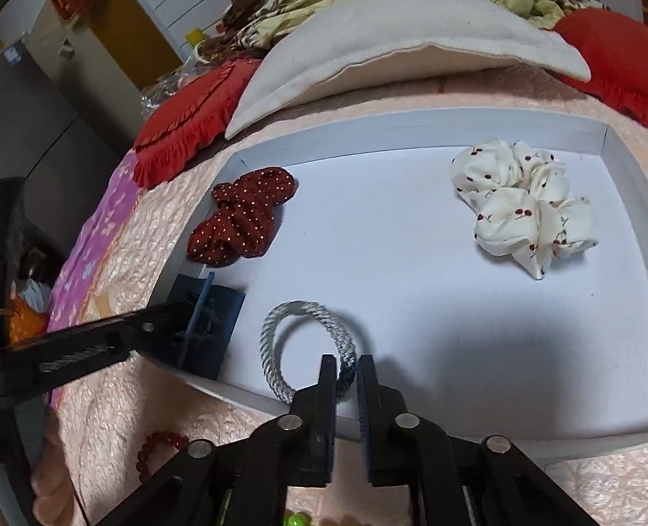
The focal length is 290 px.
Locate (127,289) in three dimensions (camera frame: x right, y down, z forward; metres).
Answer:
(-0.230, 0.025, 0.287)

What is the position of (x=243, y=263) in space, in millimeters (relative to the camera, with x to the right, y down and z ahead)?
(-60, 0, 216)

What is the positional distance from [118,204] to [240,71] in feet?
1.261

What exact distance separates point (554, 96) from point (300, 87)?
269mm

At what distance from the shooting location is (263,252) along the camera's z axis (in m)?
0.210

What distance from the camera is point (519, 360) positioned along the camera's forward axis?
0.349 ft

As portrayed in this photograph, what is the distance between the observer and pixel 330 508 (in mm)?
103

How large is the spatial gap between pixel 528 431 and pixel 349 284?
12.2 centimetres

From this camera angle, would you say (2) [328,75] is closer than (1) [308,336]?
No

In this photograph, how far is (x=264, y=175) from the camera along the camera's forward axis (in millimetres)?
230

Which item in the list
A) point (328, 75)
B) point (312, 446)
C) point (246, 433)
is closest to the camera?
point (312, 446)

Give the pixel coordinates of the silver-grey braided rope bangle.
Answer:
[309,347]

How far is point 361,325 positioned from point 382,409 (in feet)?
0.224

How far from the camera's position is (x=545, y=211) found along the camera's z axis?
0.102 m

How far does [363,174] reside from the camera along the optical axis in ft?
0.711

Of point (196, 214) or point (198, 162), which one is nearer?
point (196, 214)

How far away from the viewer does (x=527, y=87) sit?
0.209m

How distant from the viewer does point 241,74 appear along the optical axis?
0.370 m
